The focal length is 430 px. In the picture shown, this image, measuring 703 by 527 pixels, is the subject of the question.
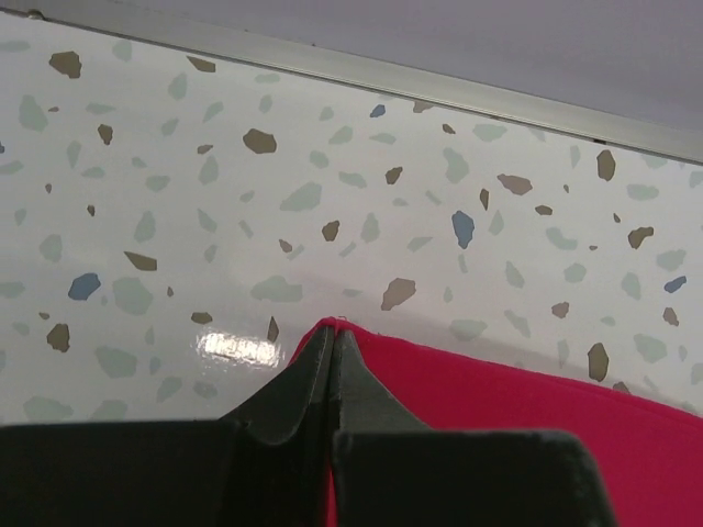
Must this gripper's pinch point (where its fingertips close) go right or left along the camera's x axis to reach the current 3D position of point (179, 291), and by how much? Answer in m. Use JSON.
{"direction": "left", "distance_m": 0.083}

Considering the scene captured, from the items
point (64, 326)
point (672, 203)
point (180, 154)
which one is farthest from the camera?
point (672, 203)

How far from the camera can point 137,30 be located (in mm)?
248

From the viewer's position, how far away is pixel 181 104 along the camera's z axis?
0.239 metres

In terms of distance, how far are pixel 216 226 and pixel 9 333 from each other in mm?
110

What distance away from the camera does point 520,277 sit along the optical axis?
23.7cm

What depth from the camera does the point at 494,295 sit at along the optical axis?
9.18 inches

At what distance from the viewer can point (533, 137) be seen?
258mm

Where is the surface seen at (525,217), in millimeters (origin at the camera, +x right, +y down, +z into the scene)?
(96, -28, 246)

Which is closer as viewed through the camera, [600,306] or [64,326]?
[64,326]

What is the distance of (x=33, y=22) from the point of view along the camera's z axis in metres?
0.241

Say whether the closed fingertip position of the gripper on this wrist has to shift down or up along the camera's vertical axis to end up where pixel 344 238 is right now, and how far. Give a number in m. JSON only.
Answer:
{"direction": "up", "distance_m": 0.040}

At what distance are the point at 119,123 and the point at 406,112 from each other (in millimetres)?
162

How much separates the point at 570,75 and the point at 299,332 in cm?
22.0

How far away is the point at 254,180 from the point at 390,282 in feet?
0.303

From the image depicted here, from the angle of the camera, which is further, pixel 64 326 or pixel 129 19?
pixel 129 19

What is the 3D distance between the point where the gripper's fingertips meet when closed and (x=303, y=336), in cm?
7.3

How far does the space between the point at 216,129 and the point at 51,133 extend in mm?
87

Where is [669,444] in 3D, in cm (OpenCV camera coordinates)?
(15.8, 9.0, 21.5)

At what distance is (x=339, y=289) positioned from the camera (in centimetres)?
22.5

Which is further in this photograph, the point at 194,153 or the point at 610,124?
the point at 610,124

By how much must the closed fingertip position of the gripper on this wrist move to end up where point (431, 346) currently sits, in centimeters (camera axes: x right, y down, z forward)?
(4.6, 1.7, 7.5)

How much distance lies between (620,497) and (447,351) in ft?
0.352

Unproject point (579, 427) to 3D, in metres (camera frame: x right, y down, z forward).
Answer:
(0.110, 0.080, 0.211)

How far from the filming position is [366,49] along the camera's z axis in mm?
258

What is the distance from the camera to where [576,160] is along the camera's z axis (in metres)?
0.258

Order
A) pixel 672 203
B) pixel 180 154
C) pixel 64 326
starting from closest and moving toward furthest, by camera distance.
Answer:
1. pixel 64 326
2. pixel 180 154
3. pixel 672 203
